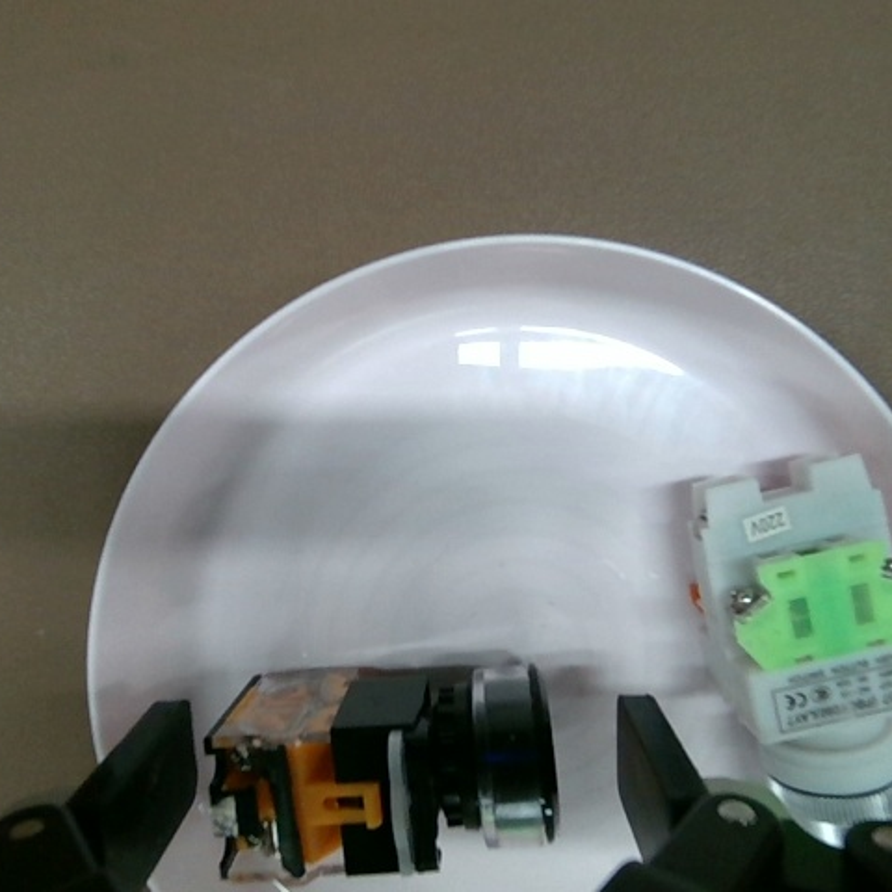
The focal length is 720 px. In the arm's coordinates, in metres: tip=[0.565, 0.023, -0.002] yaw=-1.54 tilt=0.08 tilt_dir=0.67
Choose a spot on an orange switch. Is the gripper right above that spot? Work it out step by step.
Orange switch: pixel (374, 772)
Going straight down, the gripper lands at: (404, 710)
Error right in the picture ≈ -0.002 m
Error up in the picture ≈ 0.001 m
Picture right, in the arm's axes = (cos(yaw), sin(yaw)) = (cos(-1.54), sin(-1.54)) = (0.031, -1.000)
Picture up, in the arm's axes = (-sin(yaw), cos(yaw)) = (1.000, 0.031)
Move = error right × picture right + error up × picture up = -0.002 × (0.031, -1.000) + 0.001 × (1.000, 0.031) = (0.001, 0.002) m
Goal = tip + move = (0.565, 0.023) + (0.001, 0.002) = (0.566, 0.025) m
Distance to move = √(0.001² + 0.002²) = 0.002 m
Lined up (within 0.02 m)? 0.002 < 0.02, so yes
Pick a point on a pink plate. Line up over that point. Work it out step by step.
Pink plate: pixel (467, 446)
Going straight down, the gripper lands at: (404, 710)
Error right in the picture ≈ 0.015 m
Error up in the picture ≈ 0.060 m
Picture right, in the arm's axes = (cos(yaw), sin(yaw)) = (cos(-1.54), sin(-1.54)) = (0.031, -1.000)
Picture up, in the arm's axes = (-sin(yaw), cos(yaw)) = (1.000, 0.031)
Move = error right × picture right + error up × picture up = 0.015 × (0.031, -1.000) + 0.060 × (1.000, 0.031) = (0.060, -0.013) m
Goal = tip + move = (0.565, 0.023) + (0.060, -0.013) = (0.625, 0.010) m
Distance to move = √(0.060² + (-0.013)²) = 0.061 m
Lined up before moving (within 0.02 m)? 0.061 ≥ 0.02, so no
